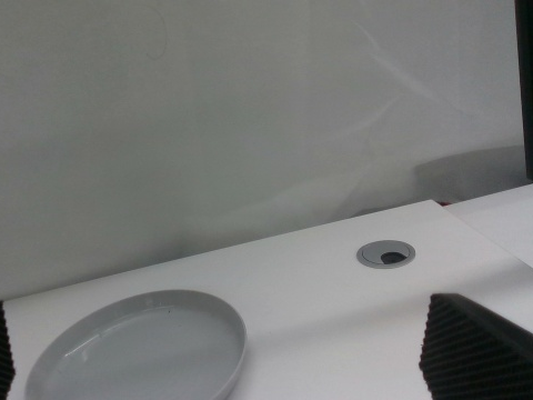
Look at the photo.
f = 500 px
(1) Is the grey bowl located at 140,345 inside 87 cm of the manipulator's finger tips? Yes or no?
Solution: yes
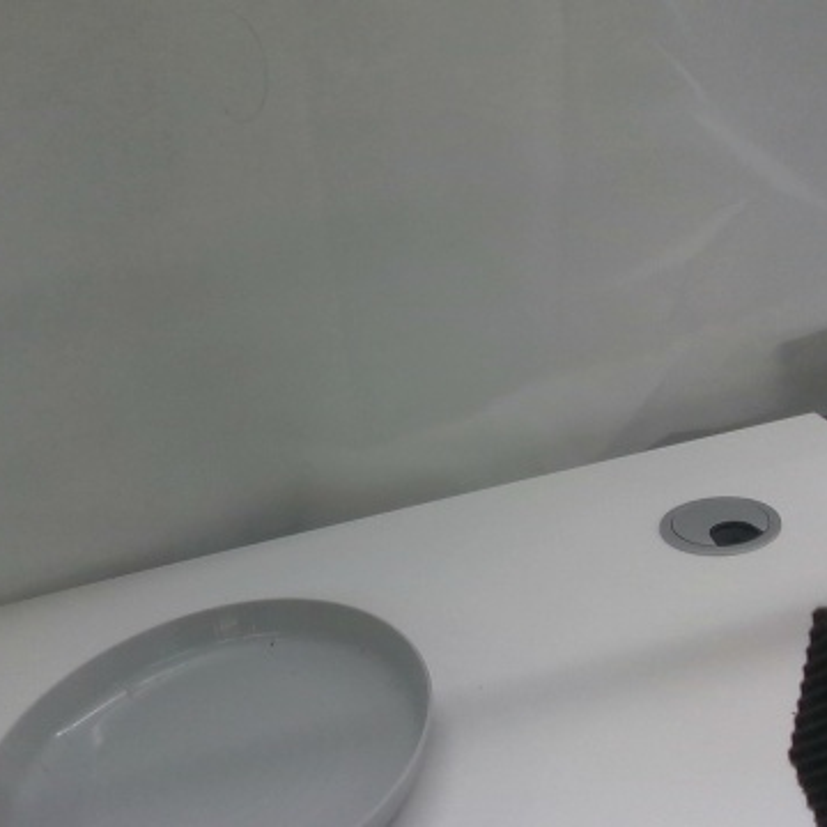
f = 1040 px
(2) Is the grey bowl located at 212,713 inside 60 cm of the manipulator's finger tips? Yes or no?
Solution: yes
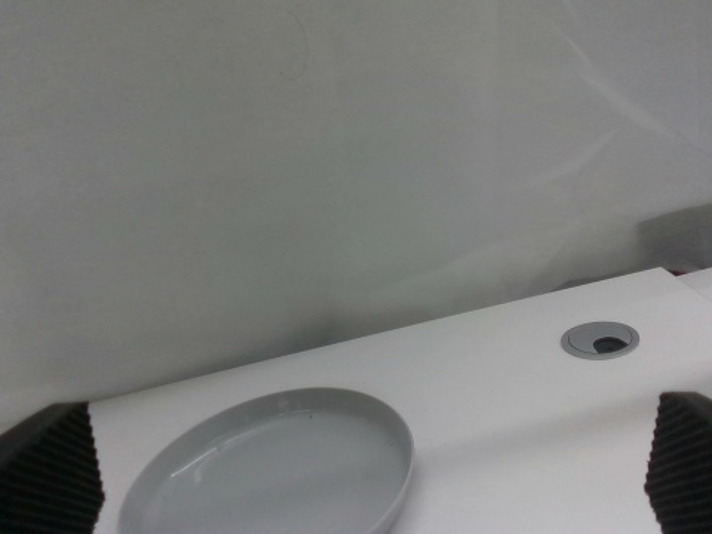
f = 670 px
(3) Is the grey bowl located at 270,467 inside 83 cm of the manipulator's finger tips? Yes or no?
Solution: yes
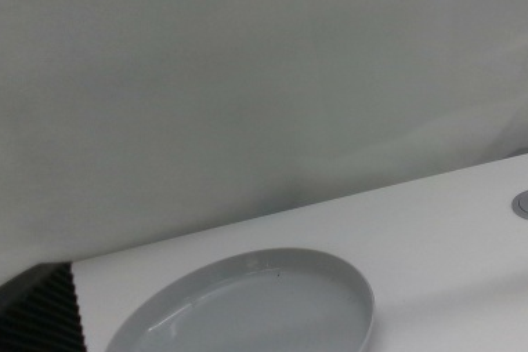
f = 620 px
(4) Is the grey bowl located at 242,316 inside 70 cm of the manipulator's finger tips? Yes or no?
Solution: yes
